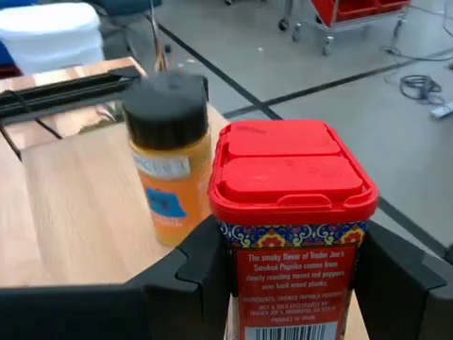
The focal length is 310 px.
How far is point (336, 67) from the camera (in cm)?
264.1
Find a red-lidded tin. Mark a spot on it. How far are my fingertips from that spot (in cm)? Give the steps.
Where the fingertips would meet: pixel (292, 224), depth ≈ 10.9 cm
Red-lidded tin: pixel (292, 237), depth ≈ 7.9 cm
Forward = object depth − fingertip depth = 7.9 − 10.9 = -3.0 cm
Right of the fingertips ≈ -0.3 cm
Down from the fingertips ≈ -0.2 cm
Straight-line distance = √(forward² + right² + down²) = √((-3.0)² + (-0.3)² + (-0.2)²) = 3.0 cm
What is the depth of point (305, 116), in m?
2.041
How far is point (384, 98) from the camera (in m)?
2.283
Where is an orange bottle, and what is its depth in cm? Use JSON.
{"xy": [169, 156], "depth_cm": 16.2}
